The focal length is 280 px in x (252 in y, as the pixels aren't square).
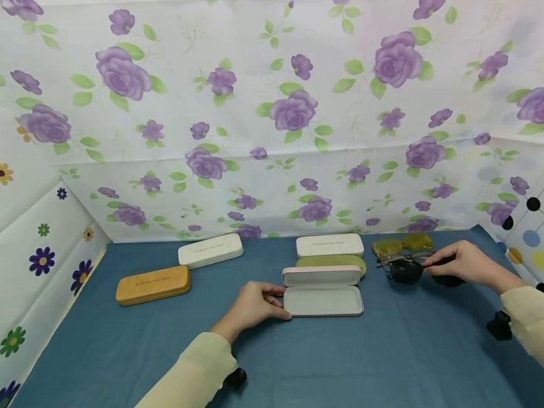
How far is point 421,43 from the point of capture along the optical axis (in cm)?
43.6

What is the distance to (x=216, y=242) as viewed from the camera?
2.353 ft

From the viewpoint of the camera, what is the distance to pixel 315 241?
69.3 centimetres

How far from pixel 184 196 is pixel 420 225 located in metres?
0.603

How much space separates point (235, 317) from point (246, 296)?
0.164 ft

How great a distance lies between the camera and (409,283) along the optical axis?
21.92 inches

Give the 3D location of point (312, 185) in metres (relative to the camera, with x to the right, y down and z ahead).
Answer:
(0.090, -0.046, 0.618)

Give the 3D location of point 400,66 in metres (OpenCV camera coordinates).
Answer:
(0.213, -0.253, 0.459)

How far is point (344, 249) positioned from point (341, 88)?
1.297 feet

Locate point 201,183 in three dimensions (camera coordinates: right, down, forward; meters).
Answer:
(-0.156, -0.050, 0.612)

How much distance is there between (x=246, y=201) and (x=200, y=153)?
15.8 centimetres

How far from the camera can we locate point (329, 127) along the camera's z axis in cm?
53.3

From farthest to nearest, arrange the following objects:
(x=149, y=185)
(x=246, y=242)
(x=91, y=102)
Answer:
(x=246, y=242), (x=149, y=185), (x=91, y=102)

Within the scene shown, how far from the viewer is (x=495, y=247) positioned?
67.3 centimetres

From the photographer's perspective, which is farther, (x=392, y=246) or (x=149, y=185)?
(x=392, y=246)

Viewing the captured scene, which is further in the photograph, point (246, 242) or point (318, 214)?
point (246, 242)

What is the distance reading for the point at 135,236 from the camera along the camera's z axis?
752 millimetres

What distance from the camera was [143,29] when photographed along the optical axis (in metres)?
0.420

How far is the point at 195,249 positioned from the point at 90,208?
26.7cm

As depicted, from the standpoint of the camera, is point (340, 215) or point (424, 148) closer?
point (424, 148)

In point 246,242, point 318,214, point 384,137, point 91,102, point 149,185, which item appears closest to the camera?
point 91,102

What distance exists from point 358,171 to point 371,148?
63 mm

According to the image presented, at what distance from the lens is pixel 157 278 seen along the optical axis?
646 mm
